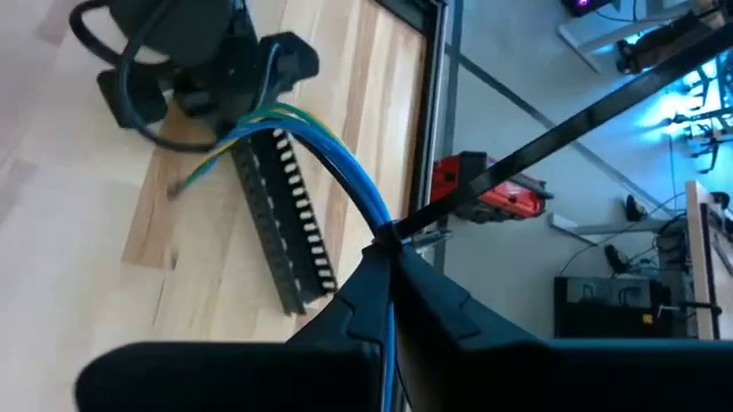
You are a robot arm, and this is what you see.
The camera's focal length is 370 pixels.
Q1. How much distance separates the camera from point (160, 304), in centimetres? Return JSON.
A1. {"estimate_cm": 34.5}

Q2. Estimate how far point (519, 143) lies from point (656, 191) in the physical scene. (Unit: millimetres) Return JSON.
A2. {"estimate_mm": 2023}

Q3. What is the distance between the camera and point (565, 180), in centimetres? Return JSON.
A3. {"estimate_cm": 236.8}

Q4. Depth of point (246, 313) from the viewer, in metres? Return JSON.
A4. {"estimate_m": 0.391}

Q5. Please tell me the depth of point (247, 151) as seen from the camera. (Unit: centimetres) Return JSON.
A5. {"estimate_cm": 38.6}

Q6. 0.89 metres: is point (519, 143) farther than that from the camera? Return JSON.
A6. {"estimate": true}

